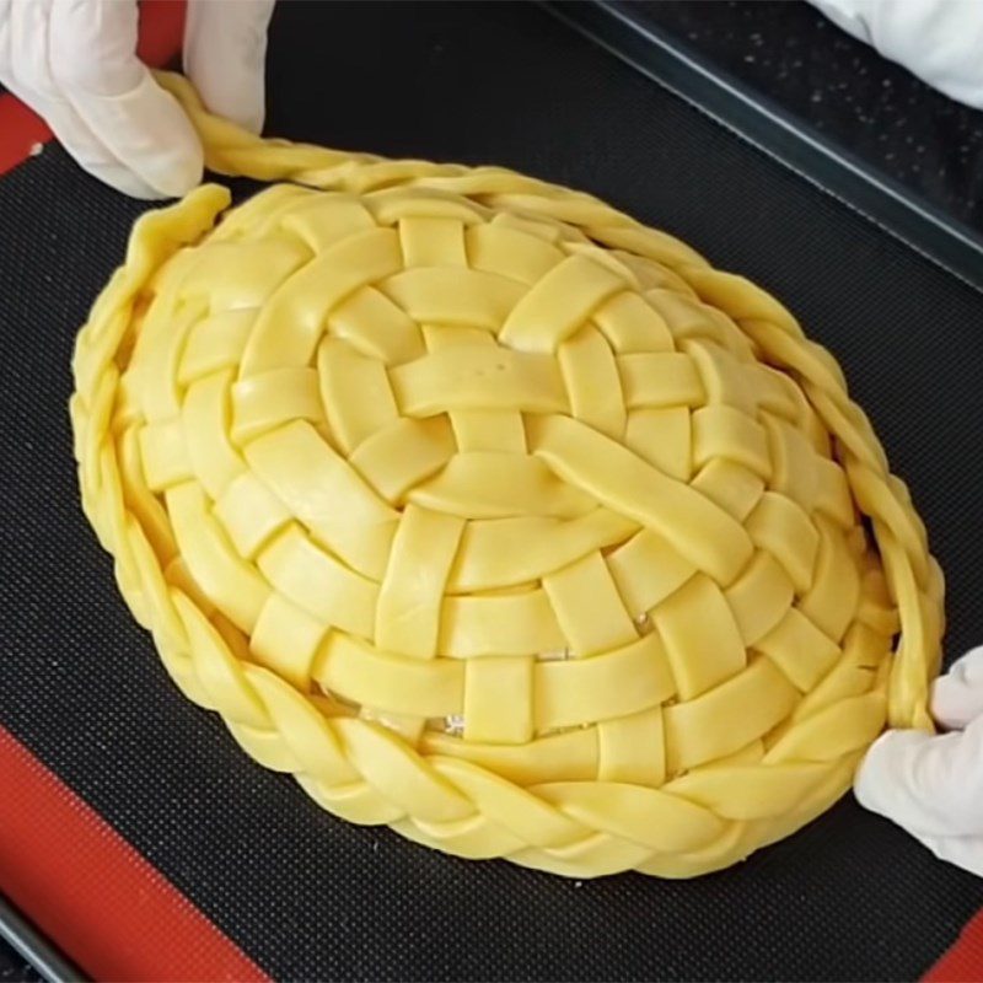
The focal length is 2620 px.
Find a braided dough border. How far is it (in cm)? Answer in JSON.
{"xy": [445, 780], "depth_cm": 63.2}
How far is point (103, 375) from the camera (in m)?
0.692
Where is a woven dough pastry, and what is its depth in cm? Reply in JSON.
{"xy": [495, 513], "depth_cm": 62.9}
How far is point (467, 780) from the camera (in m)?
0.629
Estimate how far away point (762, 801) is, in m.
0.640
